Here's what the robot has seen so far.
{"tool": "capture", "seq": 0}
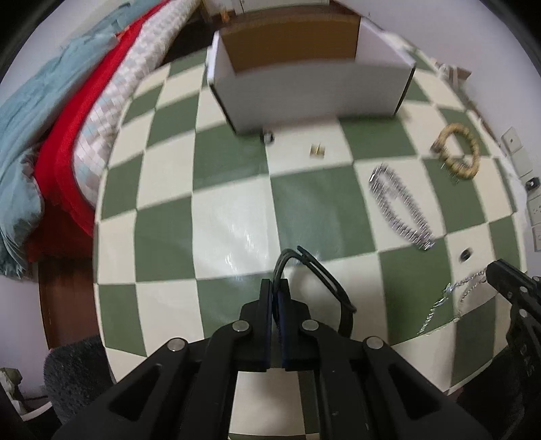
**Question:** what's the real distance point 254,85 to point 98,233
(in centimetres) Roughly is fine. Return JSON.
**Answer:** {"answer_cm": 26}

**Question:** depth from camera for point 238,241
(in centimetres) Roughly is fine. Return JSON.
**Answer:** {"answer_cm": 17}

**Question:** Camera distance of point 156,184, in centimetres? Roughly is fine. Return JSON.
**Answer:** {"answer_cm": 20}

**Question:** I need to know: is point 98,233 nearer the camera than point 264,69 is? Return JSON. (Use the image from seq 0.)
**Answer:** {"answer": false}

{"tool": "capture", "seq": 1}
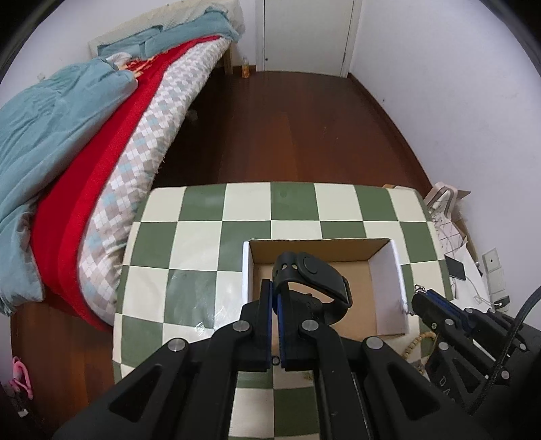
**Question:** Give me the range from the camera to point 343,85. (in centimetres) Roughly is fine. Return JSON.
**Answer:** {"answer_cm": 156}

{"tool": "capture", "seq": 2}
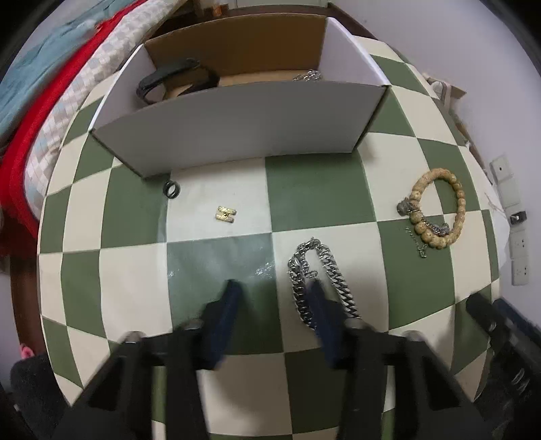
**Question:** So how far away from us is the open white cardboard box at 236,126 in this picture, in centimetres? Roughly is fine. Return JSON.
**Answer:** {"answer_cm": 11}

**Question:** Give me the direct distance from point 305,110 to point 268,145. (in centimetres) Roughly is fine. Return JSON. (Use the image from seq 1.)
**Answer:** {"answer_cm": 49}

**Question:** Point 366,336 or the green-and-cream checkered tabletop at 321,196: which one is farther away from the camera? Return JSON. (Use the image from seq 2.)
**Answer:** {"answer": "green-and-cream checkered tabletop at 321,196"}

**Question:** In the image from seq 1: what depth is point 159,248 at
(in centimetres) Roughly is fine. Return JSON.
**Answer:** {"answer_cm": 29}

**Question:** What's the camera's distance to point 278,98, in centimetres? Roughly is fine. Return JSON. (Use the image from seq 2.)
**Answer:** {"answer_cm": 9}

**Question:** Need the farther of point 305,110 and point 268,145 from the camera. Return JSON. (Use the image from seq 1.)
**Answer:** {"answer": "point 305,110"}

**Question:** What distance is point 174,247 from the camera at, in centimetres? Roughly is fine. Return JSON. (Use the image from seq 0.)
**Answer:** {"answer_cm": 18}

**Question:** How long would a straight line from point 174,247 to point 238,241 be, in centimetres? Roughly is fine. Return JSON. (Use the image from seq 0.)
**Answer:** {"answer_cm": 6}

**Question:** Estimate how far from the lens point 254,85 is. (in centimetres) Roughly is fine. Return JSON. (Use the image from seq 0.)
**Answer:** {"answer_cm": 14}

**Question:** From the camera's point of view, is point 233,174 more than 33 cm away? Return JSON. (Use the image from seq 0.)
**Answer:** {"answer": false}

